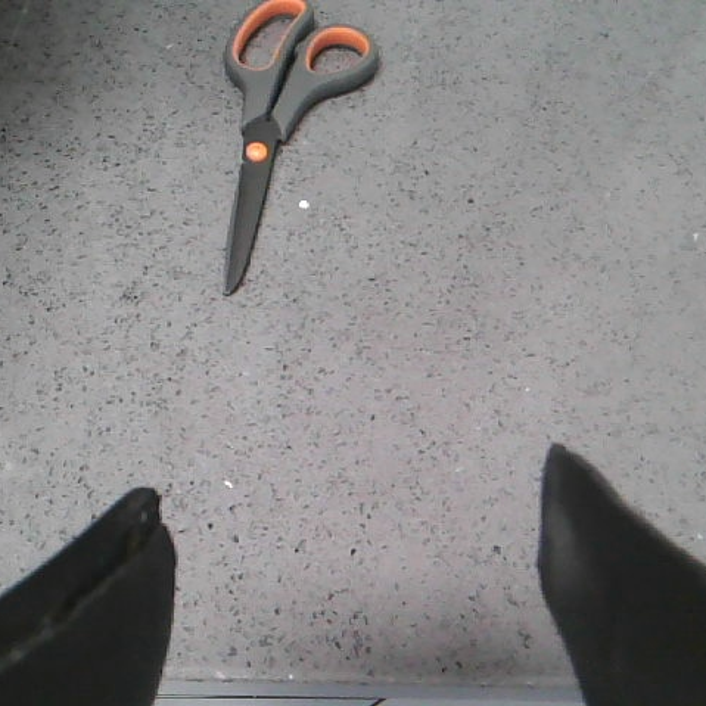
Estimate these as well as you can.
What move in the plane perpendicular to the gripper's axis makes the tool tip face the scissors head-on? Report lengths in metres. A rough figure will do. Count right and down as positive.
[-0.04, -0.06]
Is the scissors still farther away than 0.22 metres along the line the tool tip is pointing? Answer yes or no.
Yes
